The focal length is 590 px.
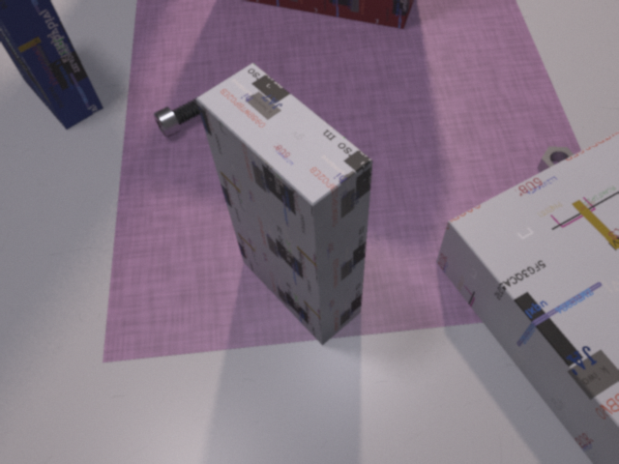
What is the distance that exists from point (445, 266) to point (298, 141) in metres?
0.20

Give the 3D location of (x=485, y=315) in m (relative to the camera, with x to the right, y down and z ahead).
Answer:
(0.125, 0.059, 0.416)

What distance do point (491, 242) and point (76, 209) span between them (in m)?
0.34

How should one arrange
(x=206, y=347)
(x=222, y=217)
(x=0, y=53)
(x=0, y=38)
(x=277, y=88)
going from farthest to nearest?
(x=0, y=53), (x=0, y=38), (x=222, y=217), (x=206, y=347), (x=277, y=88)

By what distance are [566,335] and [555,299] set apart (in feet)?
0.08

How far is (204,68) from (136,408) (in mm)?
332

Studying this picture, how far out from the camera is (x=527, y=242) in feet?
1.28

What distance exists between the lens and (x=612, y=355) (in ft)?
1.14

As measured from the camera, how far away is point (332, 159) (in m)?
0.28

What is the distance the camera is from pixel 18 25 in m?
0.45

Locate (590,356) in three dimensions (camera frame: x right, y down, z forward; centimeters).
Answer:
(16.7, 7.4, 34.7)

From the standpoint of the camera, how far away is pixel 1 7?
0.43m

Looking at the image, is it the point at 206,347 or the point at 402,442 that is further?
the point at 206,347

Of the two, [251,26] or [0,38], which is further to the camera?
[251,26]

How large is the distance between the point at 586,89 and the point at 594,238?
0.21 meters

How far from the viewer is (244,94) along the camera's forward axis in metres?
0.30

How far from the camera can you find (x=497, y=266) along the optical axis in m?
0.38

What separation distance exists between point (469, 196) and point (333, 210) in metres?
0.23

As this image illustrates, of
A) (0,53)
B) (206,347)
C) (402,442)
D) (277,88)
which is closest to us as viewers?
(277,88)

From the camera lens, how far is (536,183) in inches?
16.28

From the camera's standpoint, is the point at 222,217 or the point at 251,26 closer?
the point at 222,217

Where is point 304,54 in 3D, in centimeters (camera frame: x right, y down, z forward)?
(-0.5, -17.6, 58.0)

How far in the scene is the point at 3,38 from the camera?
49.7 cm
